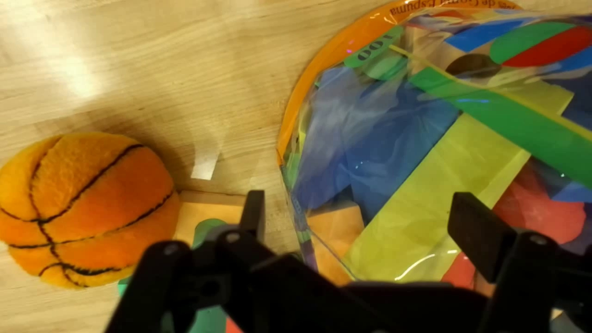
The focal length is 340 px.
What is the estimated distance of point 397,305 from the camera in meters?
0.087

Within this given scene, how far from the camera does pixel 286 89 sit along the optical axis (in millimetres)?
307

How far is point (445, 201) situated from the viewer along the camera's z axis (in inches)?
7.24

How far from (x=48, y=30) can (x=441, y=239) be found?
324 mm

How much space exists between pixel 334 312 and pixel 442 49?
0.519 ft

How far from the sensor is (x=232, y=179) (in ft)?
1.161

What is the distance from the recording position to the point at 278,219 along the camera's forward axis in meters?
0.386

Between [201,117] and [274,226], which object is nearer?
[201,117]

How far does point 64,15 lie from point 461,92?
291mm

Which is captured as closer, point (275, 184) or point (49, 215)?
point (49, 215)

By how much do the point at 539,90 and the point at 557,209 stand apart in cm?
10.1

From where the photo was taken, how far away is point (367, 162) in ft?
0.694

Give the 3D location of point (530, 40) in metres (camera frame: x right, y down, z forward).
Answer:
(0.105, -0.057, 0.152)

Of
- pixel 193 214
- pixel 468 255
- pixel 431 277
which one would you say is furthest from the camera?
pixel 193 214

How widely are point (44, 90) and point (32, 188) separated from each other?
4.20 inches

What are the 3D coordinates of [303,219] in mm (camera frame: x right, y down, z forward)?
(5, 37, 238)

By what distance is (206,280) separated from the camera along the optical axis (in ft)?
0.361

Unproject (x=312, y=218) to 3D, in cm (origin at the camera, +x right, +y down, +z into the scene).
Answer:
(1.1, 3.5, 23.0)

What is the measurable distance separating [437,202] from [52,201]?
25.1 cm

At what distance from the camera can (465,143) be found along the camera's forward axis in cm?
18.1

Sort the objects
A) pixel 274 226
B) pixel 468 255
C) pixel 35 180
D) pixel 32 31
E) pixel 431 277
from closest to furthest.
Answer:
pixel 468 255, pixel 431 277, pixel 35 180, pixel 32 31, pixel 274 226

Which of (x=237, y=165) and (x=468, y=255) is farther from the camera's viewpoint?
(x=237, y=165)

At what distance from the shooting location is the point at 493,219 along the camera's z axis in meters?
0.129
